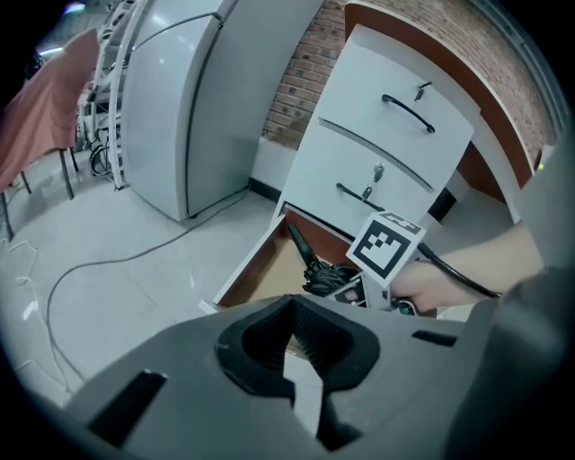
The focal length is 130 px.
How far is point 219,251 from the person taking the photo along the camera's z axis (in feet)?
1.55

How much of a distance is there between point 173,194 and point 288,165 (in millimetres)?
625

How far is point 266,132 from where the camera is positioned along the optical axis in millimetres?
734

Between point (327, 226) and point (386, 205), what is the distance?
0.486ft

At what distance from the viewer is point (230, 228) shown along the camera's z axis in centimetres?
57.3

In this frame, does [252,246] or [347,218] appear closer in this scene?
[347,218]

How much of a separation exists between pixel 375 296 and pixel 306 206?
23.1 cm

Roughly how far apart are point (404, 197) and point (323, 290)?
0.25 m

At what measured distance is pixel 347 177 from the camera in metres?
0.25

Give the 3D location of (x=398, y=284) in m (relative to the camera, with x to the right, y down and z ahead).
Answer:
(0.117, 0.060, 0.117)

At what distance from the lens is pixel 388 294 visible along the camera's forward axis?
117 mm

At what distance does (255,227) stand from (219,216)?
18.0 cm

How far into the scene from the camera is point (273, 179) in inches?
33.14

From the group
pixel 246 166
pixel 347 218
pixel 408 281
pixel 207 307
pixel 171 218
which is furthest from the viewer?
pixel 246 166

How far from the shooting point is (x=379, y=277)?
123mm

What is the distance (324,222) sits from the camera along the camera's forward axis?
1.100 ft

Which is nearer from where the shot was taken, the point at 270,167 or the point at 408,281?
the point at 408,281

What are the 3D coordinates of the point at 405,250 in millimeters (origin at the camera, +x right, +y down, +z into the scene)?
(113, 21, 108)

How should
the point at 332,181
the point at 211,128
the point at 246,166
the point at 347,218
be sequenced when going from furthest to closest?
the point at 246,166
the point at 211,128
the point at 347,218
the point at 332,181

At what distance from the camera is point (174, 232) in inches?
17.29

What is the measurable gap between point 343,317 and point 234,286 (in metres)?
0.26

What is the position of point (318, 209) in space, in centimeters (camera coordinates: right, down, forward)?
(6.8, -4.5, 30.8)

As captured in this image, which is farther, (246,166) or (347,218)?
(246,166)
